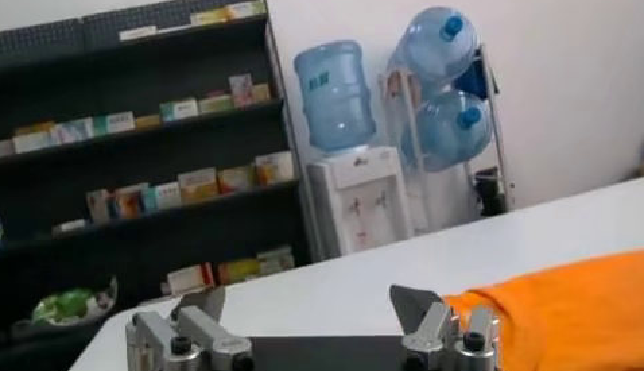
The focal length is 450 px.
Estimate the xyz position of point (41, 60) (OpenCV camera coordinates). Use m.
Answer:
(-1.004, -0.447, 1.512)

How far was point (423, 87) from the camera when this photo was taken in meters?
1.760

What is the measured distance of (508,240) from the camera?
0.600 meters

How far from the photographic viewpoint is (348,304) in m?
0.499

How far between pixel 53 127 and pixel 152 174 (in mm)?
414

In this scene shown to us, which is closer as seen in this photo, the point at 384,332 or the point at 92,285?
the point at 384,332

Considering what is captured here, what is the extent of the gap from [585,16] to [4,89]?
2.578m

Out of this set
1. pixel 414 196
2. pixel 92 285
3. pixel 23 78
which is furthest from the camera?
pixel 414 196

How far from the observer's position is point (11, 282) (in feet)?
5.595

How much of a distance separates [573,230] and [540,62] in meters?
1.848

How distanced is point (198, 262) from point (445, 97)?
121.0cm

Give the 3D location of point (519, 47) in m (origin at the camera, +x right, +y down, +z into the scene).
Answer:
(0.914, -0.639, 2.148)

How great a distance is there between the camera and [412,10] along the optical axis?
2.021 meters

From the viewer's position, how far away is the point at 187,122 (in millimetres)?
1639

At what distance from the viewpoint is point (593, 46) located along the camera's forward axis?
87.90 inches

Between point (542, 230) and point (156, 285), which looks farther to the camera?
point (156, 285)

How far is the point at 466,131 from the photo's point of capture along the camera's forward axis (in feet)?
5.376
